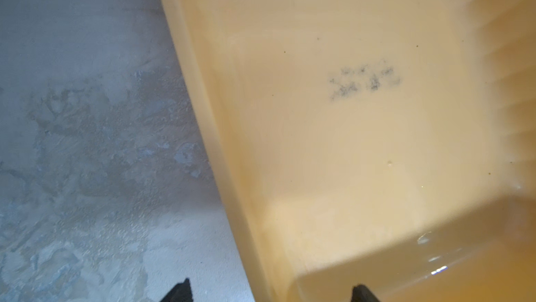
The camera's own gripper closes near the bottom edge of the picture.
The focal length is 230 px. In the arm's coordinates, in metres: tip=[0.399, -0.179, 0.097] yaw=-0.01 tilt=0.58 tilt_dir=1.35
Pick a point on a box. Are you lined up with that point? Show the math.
Box: at (346, 145)
Spot straight below the gripper: (262, 252)
Gap right in the image ≈ 0.064 m
Gap up in the image ≈ 0.074 m
Image right, in the arm's axes = (cos(yaw), sin(yaw)) = (cos(-0.01), sin(-0.01)) = (1.000, -0.010)
Image up, in the arm's axes = (-sin(yaw), cos(yaw)) = (0.010, 1.000)
Move = gap right × image right + gap up × image up = 0.064 × (1.000, -0.010) + 0.074 × (0.010, 1.000) = (0.065, 0.073) m
New position = tip + move = (0.399, -0.179) + (0.065, 0.073) = (0.464, -0.106) m
Distance to move = √(0.065² + 0.073²) = 0.098 m
Lined up (within 0.02 m)? 0.098 ≥ 0.02, so no
